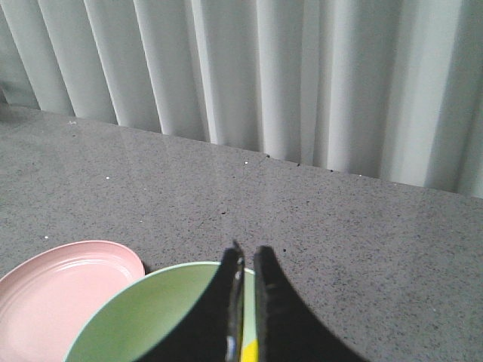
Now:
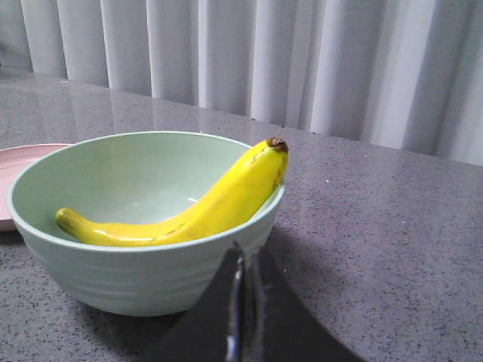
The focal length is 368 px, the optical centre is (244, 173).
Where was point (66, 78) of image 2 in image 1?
[73, 116]
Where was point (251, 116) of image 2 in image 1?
[265, 152]
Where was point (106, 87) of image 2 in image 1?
[115, 125]
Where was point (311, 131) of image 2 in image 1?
[328, 169]
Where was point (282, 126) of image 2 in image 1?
[298, 164]
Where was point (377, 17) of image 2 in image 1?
[389, 55]
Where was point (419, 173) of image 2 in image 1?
[445, 224]
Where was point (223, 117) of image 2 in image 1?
[236, 157]
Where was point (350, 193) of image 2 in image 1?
[376, 268]
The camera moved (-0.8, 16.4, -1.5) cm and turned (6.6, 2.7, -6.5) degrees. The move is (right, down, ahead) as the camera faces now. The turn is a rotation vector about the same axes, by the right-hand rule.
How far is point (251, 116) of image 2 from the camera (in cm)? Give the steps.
Match in image 1: (265, 152)
Lens distortion: small
Corrected for the turn = (265, 152) rotated by (-6.6, -2.7, 6.5) degrees = (247, 196)
Parallax in y = 196 - 116 = 80 px
Pixels from centre = 196 - 173 = 23 px
Depth = (focal length · move down - pixels from centre · move ahead) / parallax = (368 · 16.4 - 23 · (-1.5)) / 80 = (6035.2 - (-34.5)) / 80 = 6069.7 / 80 = 75.9 cm
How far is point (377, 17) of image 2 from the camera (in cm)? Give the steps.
Match in image 1: (389, 55)
Lens distortion: small
Corrected for the turn = (389, 55) rotated by (-6.6, -2.7, 6.5) degrees = (375, 117)
Parallax in y = 117 - 17 = 100 px
Pixels from centre = 117 - 173 = -56 px
Depth = (focal length · move down - pixels from centre · move ahead) / parallax = (368 · 16.4 - (-56) · (-1.5)) / 100 = (6035.2 - 84) / 100 = 5951.2 / 100 = 59.5 cm
